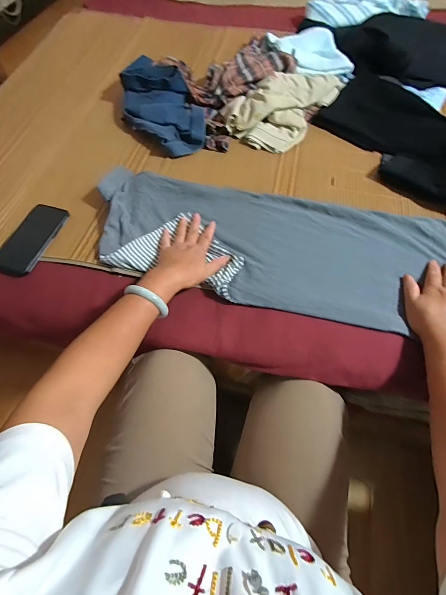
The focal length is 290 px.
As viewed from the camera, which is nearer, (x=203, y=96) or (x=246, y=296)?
(x=246, y=296)

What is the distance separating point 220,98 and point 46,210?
511 millimetres

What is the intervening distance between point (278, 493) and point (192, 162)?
660mm

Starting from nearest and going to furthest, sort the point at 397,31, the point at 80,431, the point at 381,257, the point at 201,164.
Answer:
the point at 80,431 → the point at 381,257 → the point at 201,164 → the point at 397,31

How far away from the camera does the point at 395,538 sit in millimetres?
695

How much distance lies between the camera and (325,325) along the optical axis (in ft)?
1.60

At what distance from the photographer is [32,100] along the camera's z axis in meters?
0.75

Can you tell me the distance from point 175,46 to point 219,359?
992mm

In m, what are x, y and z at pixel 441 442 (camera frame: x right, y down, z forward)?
(0.256, 0.168, 0.355)

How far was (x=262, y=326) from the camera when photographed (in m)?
0.50

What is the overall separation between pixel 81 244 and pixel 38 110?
470mm

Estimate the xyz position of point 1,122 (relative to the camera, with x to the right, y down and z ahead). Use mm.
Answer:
(-573, -456, 727)

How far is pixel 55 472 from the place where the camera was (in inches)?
10.95

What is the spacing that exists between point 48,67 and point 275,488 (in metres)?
1.16

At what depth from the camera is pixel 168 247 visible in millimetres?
533

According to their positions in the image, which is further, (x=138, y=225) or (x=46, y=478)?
(x=138, y=225)

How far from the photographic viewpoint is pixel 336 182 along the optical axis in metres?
0.63

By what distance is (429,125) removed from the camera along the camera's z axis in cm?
60.1

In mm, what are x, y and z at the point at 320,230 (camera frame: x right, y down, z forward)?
(189, -131, 559)

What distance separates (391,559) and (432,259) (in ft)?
2.16

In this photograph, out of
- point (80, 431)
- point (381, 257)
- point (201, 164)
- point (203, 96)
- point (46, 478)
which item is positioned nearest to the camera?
point (46, 478)

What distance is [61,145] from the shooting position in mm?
685

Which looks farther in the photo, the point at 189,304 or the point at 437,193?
the point at 437,193
